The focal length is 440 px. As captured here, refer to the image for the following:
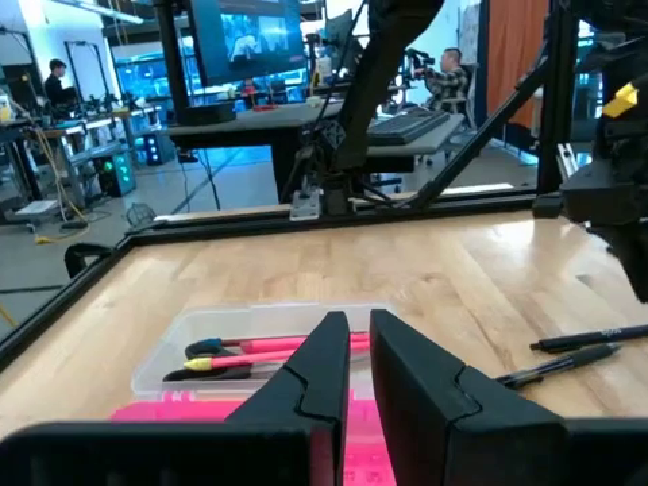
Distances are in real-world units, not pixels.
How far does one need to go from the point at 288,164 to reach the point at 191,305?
0.721m

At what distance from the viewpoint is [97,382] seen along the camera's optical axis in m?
0.407

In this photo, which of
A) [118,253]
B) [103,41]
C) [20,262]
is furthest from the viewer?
[103,41]

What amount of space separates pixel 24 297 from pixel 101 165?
2.124 meters

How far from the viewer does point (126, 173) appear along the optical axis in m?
4.403

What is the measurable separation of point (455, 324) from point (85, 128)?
4.686m

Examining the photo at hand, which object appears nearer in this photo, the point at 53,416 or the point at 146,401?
the point at 146,401

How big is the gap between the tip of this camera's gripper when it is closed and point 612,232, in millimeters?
346

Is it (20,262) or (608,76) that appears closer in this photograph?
(608,76)

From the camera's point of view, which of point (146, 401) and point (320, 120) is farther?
point (320, 120)

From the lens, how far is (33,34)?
4287 millimetres

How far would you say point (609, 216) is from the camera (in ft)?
1.066

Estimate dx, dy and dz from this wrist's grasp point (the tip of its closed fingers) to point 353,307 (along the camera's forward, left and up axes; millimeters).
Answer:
(322, -21, -43)

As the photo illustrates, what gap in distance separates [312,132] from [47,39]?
499.5cm

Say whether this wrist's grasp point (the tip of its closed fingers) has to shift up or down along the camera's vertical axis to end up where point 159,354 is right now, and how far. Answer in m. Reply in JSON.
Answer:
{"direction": "down", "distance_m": 0.083}

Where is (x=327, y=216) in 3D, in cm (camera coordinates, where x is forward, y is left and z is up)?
(75.5, -0.5, 4.5)

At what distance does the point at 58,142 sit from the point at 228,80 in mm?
3426

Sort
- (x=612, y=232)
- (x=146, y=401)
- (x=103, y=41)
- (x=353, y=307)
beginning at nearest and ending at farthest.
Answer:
(x=146, y=401) → (x=612, y=232) → (x=353, y=307) → (x=103, y=41)

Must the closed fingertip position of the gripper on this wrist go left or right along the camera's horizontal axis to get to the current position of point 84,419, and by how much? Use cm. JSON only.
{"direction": "left", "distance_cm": 21.0}

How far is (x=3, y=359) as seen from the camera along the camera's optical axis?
448mm

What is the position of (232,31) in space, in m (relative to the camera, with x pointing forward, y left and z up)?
(1.225, 0.257, 0.594)

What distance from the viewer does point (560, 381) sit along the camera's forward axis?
35.4cm

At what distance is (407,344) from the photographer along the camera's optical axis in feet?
0.278

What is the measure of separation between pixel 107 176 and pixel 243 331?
4486mm

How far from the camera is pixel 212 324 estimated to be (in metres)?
0.447

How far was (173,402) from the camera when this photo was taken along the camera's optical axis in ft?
1.037

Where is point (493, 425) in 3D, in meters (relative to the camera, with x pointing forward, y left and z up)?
(0.054, -0.021, -0.023)
